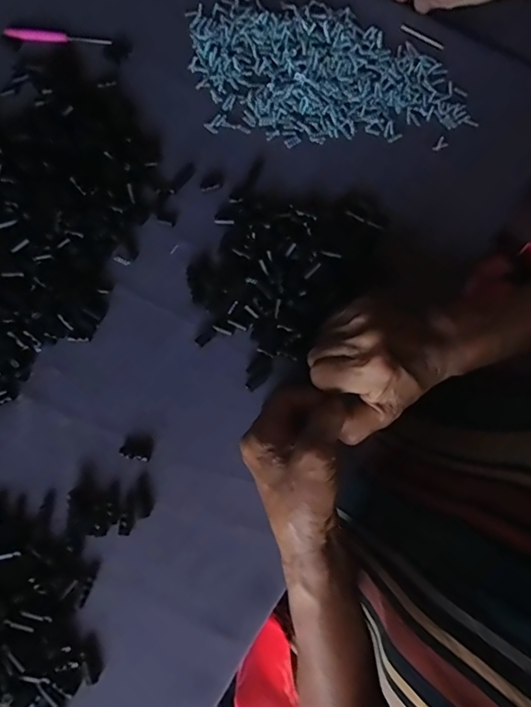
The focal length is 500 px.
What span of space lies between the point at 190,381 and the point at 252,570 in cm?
15.8

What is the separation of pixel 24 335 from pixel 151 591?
0.229 meters

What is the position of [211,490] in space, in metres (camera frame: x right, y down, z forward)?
(-0.043, 0.111, 0.404)

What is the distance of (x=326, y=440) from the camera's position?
317mm

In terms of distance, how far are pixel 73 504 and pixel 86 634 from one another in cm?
9.8

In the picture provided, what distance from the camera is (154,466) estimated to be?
0.404m

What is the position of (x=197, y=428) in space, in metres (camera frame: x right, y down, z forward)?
(-0.056, 0.062, 0.409)

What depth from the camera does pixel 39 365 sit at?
1.379 ft

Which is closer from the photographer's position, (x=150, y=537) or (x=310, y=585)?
(x=310, y=585)

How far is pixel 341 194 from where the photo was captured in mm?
445

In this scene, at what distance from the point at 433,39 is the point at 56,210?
15.33 inches

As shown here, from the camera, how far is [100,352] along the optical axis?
1.389 feet

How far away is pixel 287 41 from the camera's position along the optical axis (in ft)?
1.573

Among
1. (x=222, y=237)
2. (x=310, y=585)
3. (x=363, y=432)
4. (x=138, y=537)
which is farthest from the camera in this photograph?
(x=222, y=237)

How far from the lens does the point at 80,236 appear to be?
1.388ft

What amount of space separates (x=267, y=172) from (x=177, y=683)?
426 mm

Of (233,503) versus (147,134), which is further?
(147,134)

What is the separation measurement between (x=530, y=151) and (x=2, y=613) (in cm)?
68.7

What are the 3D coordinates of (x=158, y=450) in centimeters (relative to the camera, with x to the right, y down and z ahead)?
(-8.7, 7.9, 40.6)

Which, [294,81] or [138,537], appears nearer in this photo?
[138,537]

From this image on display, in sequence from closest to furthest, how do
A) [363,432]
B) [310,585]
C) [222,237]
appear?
[310,585] < [363,432] < [222,237]

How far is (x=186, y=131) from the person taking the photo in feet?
1.526

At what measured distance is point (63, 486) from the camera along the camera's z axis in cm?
40.2
